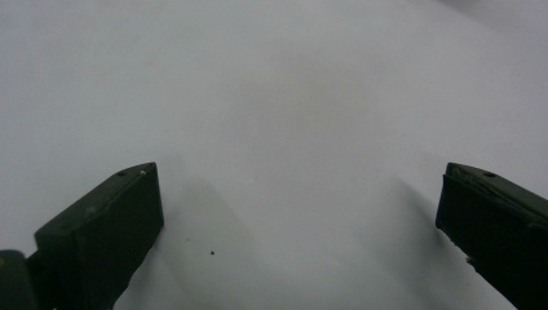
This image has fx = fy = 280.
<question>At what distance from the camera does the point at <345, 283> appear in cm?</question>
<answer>9.0</answer>
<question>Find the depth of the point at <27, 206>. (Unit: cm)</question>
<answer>9.8</answer>
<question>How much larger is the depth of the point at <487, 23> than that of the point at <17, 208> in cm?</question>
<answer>4.3</answer>
